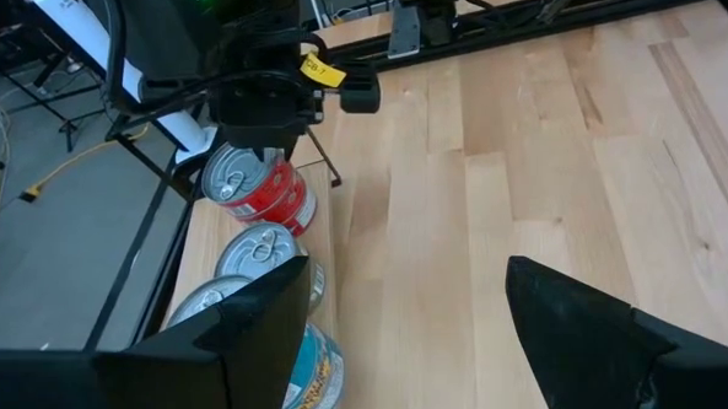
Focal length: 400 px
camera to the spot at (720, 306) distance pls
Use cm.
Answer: 31.1 cm
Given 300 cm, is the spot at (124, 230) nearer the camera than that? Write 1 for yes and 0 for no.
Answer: 1
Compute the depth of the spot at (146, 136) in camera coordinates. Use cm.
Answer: 239.7 cm
